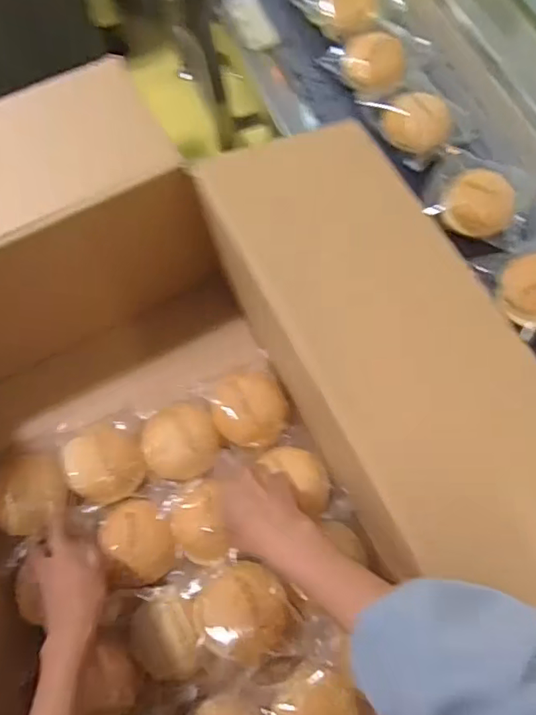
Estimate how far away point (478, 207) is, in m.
0.69
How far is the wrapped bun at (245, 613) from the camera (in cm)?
54.9
